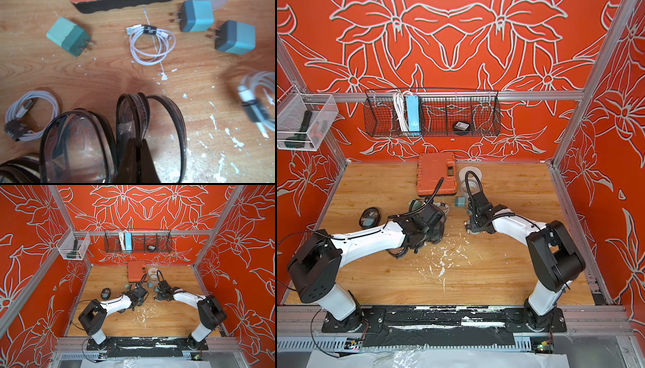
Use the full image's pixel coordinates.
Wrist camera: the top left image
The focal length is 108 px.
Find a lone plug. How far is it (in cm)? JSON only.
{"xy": [68, 36], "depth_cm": 15.9}
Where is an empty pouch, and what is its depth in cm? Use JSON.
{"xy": [76, 140], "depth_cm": 15.3}
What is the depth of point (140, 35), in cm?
18.9
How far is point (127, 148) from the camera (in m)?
0.082
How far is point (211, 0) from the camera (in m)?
0.185
